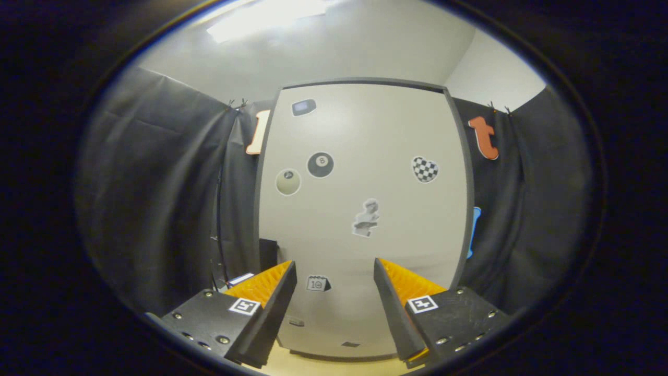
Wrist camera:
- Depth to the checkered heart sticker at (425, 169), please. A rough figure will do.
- 20 cm
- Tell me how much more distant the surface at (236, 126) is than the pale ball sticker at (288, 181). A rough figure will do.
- 55 cm
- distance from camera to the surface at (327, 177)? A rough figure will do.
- 21 cm
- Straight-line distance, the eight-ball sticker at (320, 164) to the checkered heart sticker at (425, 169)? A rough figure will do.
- 13 cm
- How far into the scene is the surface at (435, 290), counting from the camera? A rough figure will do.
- 8 cm
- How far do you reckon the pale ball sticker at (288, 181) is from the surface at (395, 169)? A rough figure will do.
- 14 cm
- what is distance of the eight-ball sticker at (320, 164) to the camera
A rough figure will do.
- 22 cm
